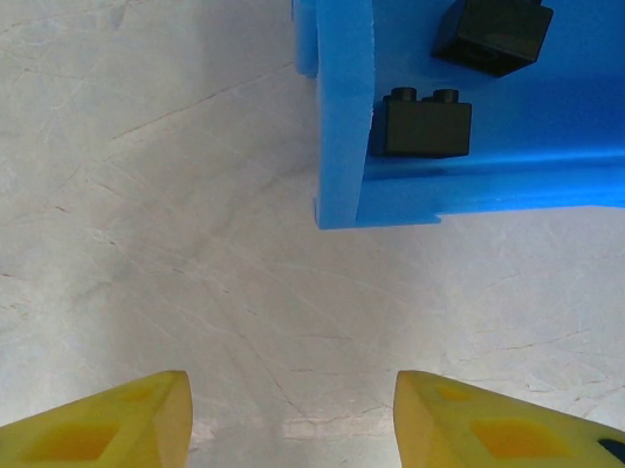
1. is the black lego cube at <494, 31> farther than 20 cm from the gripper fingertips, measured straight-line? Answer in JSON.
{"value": false}
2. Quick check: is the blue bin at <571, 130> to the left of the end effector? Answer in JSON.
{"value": false}
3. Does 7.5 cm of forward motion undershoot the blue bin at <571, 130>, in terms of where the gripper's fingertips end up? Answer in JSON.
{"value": true}
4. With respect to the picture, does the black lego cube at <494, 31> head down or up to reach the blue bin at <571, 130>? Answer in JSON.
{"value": "down"}
